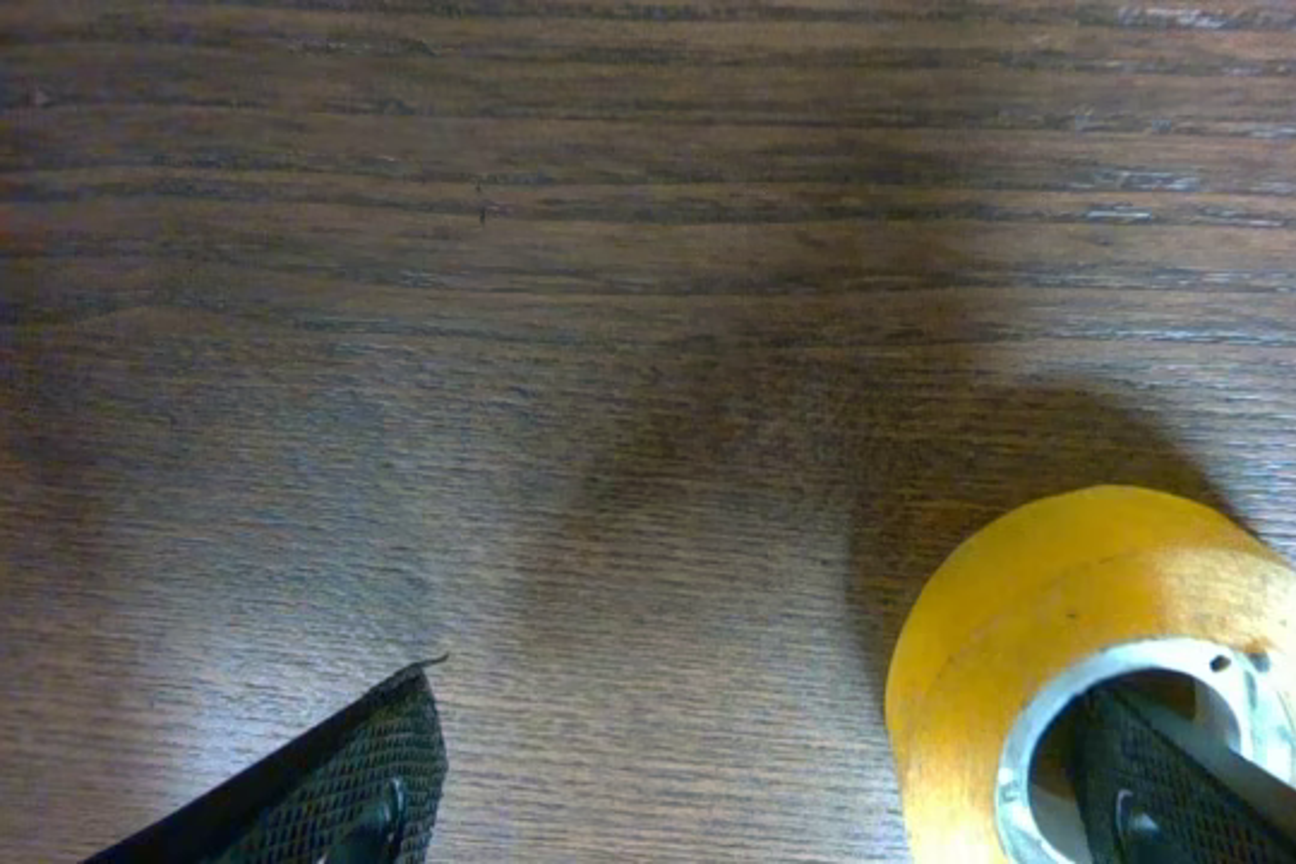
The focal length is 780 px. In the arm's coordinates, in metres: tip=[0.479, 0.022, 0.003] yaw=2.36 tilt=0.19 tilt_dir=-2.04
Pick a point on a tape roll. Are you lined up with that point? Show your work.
Tape roll: at (1112, 584)
Where the gripper would land: (764, 668)
Error right in the image ~ 0.036 m
Error up in the image ~ 0.023 m
Image right, in the arm's axes = (cos(yaw), sin(yaw)) = (cos(2.36), sin(2.36)) = (-0.710, 0.704)
Image up, in the arm's axes = (-sin(yaw), cos(yaw)) = (-0.704, -0.710)
Move = error right * image right + error up * image up = 0.036 * (-0.710, 0.704) + 0.023 * (-0.704, -0.710) = (-0.042, 0.009) m
Target = tip + move = (0.479, 0.022) + (-0.042, 0.009) = (0.437, 0.031) m
Distance to move = sqrt((-0.042)**2 + 0.009**2) = 0.043 m
Lined up (within 0.02 m)? 0.043 >= 0.02, so no
